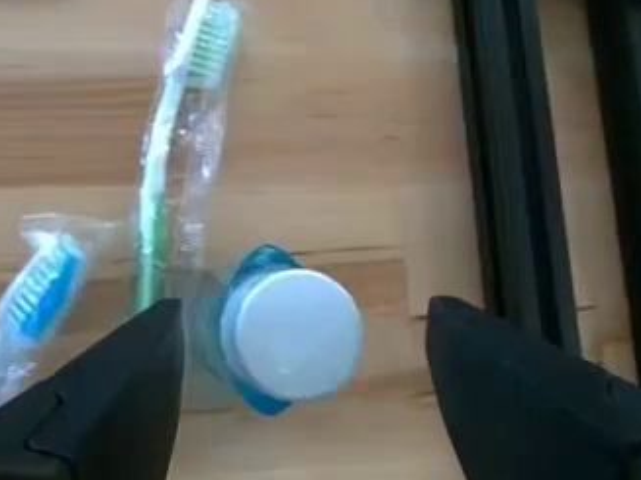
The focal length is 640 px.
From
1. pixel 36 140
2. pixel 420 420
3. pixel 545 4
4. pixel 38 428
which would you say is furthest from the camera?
pixel 545 4

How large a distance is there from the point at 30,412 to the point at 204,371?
0.408 feet

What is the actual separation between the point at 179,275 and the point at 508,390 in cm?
12.3

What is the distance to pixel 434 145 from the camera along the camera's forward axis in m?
0.216

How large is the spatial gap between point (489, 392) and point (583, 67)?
183mm

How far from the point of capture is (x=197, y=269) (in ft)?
0.617

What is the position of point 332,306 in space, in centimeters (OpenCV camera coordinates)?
(0.2, 1.2, 11.2)

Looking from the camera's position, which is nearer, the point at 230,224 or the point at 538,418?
the point at 538,418

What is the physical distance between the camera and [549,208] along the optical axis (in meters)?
0.208

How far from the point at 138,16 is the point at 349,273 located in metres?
0.105

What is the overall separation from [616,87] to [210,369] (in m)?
0.168

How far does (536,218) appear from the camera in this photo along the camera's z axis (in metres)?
0.210

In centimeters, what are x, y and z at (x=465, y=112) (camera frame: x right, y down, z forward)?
(4.9, -4.4, 21.9)

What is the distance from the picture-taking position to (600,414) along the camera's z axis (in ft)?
0.226

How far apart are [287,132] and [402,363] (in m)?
0.082

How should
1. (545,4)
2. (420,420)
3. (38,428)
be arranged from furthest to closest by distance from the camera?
1. (545,4)
2. (420,420)
3. (38,428)

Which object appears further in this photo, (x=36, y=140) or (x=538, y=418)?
(x=36, y=140)

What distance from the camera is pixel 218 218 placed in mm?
192

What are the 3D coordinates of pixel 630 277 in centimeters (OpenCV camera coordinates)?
(10.4, 1.2, 22.7)

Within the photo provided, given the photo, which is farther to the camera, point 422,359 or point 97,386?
point 422,359

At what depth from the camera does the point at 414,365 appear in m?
0.206

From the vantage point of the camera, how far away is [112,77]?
18.6 cm

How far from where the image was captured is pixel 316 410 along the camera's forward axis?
0.196m
